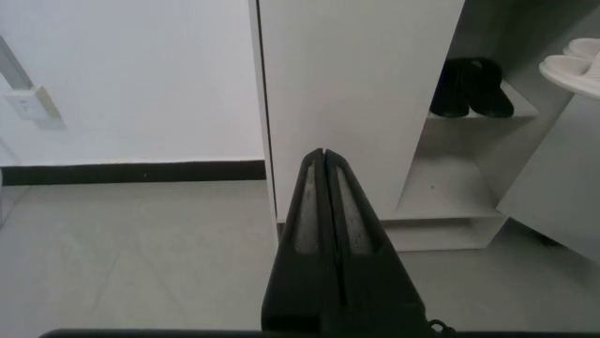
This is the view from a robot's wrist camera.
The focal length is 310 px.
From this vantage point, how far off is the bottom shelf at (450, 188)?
0.674 meters
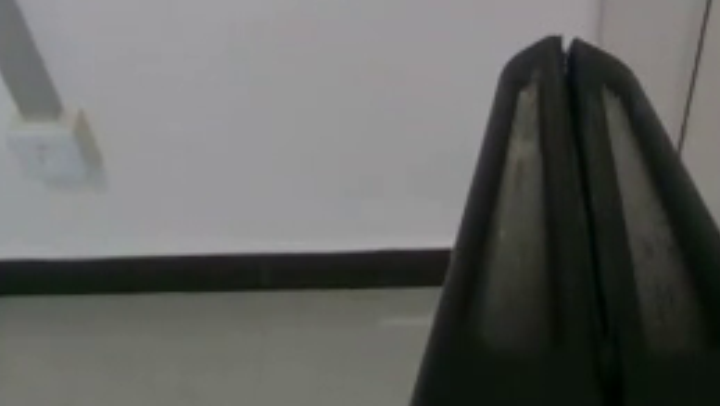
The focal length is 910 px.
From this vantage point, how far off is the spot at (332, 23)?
0.832 meters
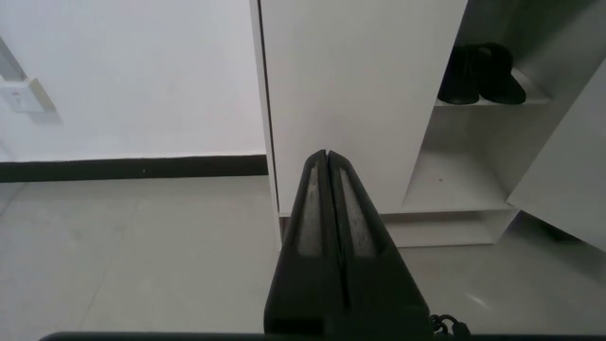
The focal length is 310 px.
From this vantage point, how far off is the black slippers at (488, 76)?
0.547 meters
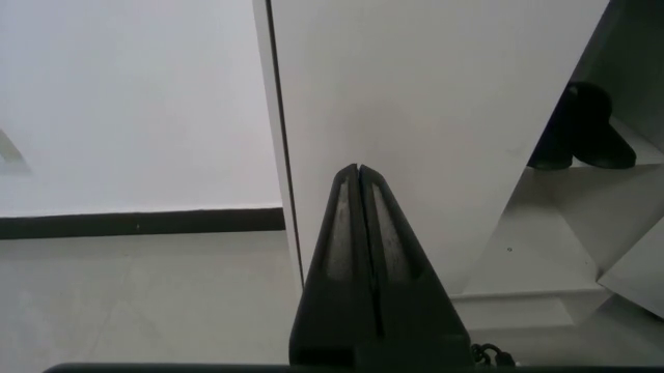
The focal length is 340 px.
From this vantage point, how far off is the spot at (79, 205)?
0.702 meters
